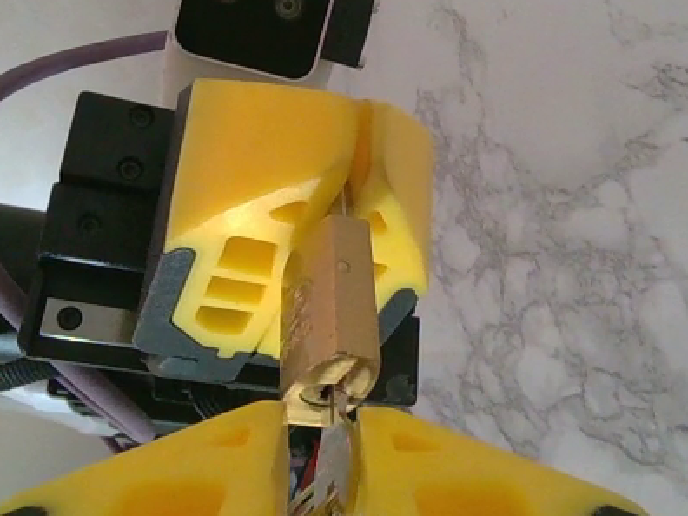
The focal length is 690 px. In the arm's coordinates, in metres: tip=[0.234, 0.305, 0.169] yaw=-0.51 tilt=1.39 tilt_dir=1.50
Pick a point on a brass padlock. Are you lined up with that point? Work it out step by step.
Brass padlock: at (329, 311)
Where the gripper would land if lowered vertically: right of the image
Gap right in the image ~ 0.009 m, after correcting for the viewing angle (in raw pixels, the point is left of the landing spot)
Gap up in the image ~ 0.014 m
Image right, in the arm's axes = (cos(yaw), sin(yaw)) = (cos(-0.51), sin(-0.51)) = (0.873, -0.488)
Image up, in the arm's axes = (-sin(yaw), cos(yaw)) = (0.488, 0.873)
Move = gap right * image right + gap up * image up = 0.009 * (0.873, -0.488) + 0.014 * (0.488, 0.873) = (0.015, 0.008) m
Target = tip + move = (0.234, 0.305) + (0.015, 0.008) = (0.249, 0.313) m
Length of the move = sqrt(0.015**2 + 0.008**2) = 0.017 m
Lined up (within 0.02 m)? 0.017 < 0.02, so yes
